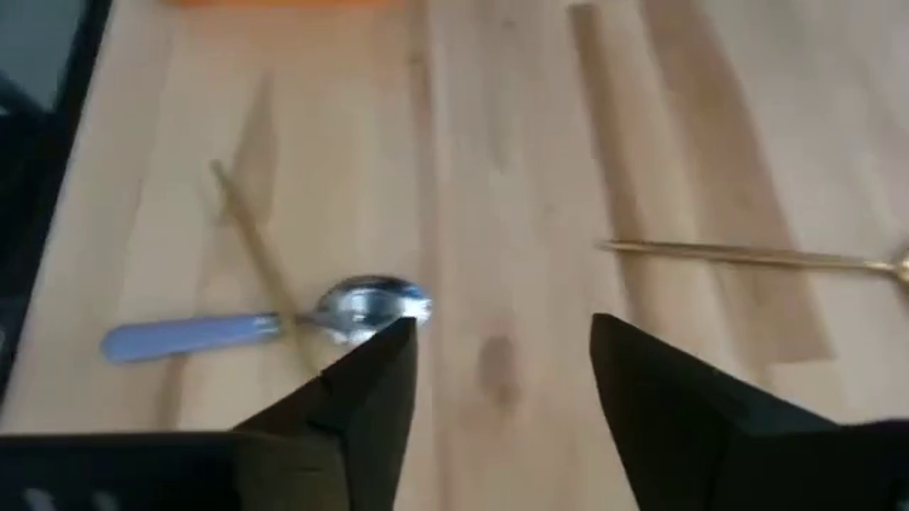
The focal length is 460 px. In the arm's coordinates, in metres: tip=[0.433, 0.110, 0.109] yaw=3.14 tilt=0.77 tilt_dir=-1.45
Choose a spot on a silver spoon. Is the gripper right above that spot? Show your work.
Silver spoon: pixel (367, 300)
Spot straight below the gripper: (515, 392)
Offset right in the image ~ -0.069 m
Offset up in the image ~ 0.042 m
Image right, in the arm's axes = (cos(yaw), sin(yaw)) = (cos(3.14), sin(3.14)) = (-1.000, 0.002)
Image up, in the arm's axes = (-sin(yaw), cos(yaw)) = (-0.002, -1.000)
Move = offset right * image right + offset up * image up = -0.069 * (-1.000, 0.002) + 0.042 * (-0.002, -1.000) = (0.069, -0.042) m
Goal = tip + move = (0.433, 0.110) + (0.069, -0.042) = (0.502, 0.068) m
Length of the move = sqrt(0.069**2 + (-0.042)**2) = 0.081 m
Lined up (within 0.02 m)? 0.081 >= 0.02, so no
